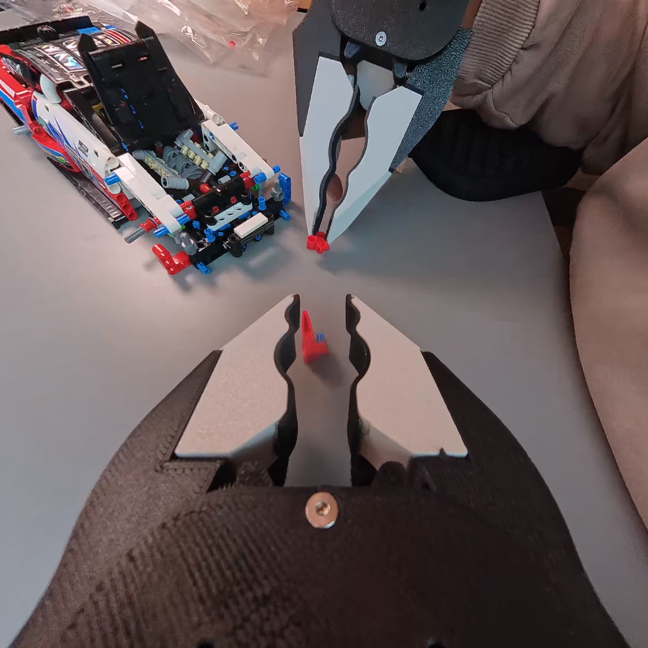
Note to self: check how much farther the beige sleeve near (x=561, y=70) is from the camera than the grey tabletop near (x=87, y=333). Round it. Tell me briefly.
6 centimeters.
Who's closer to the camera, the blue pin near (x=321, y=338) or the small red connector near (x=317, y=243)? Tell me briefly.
The blue pin, I think.
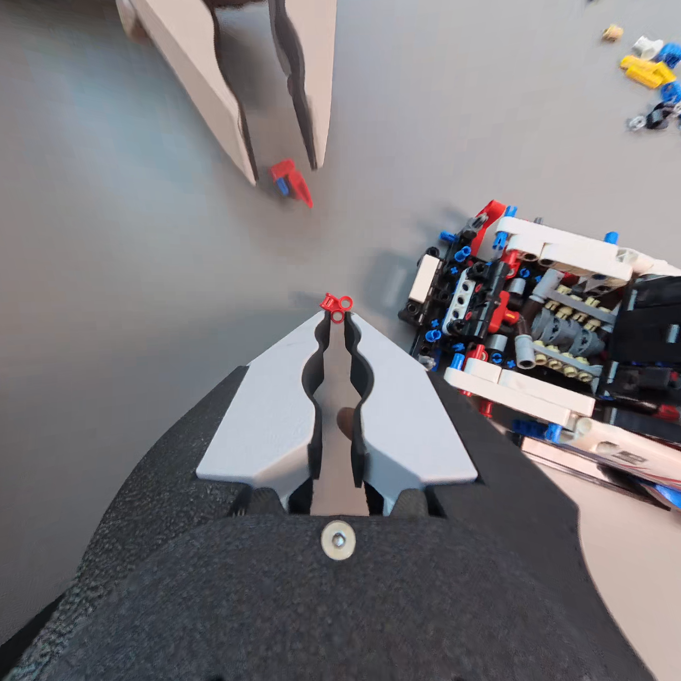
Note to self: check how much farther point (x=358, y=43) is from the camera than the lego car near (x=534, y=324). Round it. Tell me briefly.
4 centimeters.
